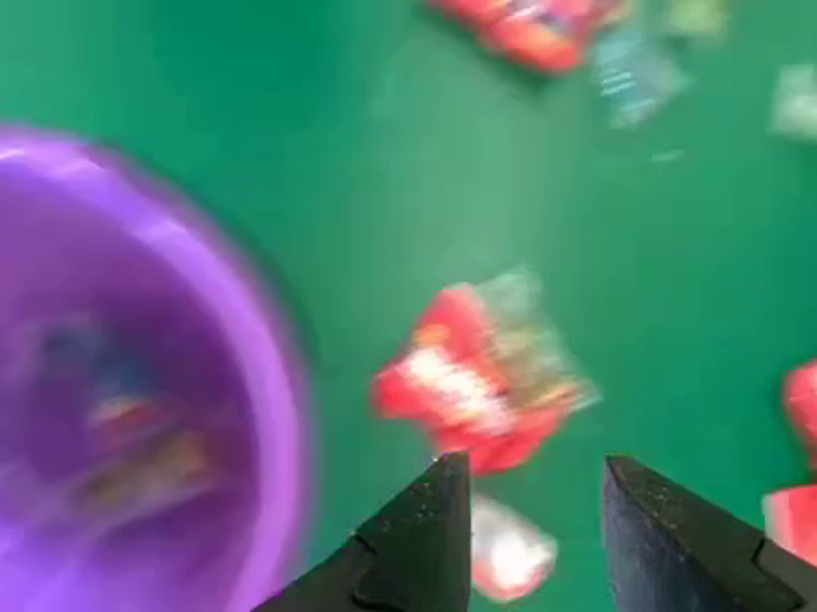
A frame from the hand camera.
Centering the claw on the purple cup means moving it 152 millimeters left and 28 millimeters up.
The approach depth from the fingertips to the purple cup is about 97 millimeters.
